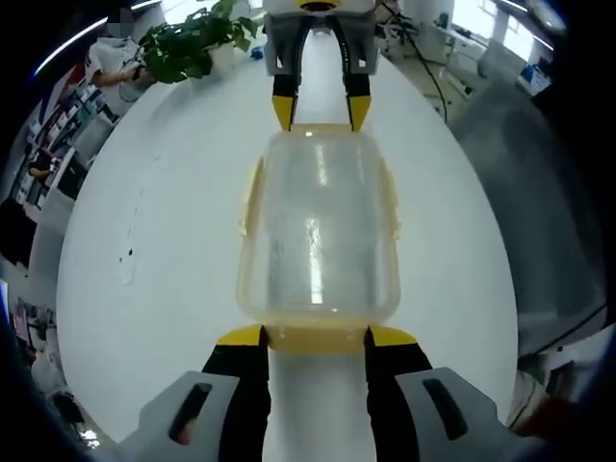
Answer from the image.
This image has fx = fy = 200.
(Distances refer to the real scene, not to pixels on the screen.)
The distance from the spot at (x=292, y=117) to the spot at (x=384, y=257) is seventeen centimetres.
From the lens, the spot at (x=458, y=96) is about one hundred fifty-five centimetres away.
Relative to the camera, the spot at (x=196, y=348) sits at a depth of eighteen centimetres.
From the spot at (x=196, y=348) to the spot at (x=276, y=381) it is ten centimetres.
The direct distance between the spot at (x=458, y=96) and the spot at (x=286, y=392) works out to two hundred eighty-three centimetres.
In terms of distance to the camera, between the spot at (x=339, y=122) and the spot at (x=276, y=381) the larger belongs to the spot at (x=339, y=122).
